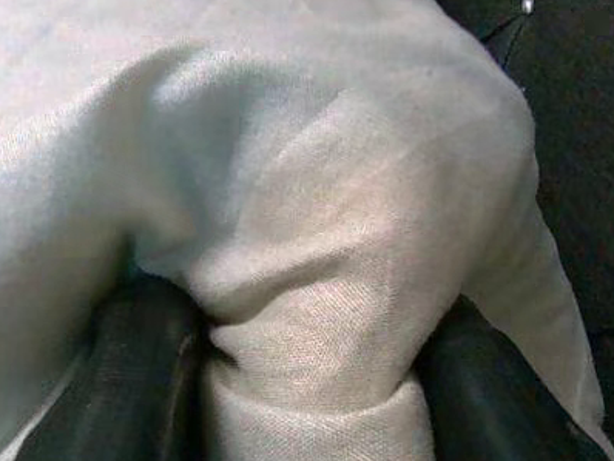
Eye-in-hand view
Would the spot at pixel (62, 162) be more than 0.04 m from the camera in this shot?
yes
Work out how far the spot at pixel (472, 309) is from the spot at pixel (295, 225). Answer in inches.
around 1.0 in
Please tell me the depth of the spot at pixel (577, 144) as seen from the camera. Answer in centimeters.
around 33.5 cm
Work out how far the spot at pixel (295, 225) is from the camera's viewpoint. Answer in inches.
around 3.2 in
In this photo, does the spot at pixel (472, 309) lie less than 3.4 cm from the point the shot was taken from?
no
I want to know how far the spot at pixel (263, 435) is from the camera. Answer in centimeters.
around 7.0 cm
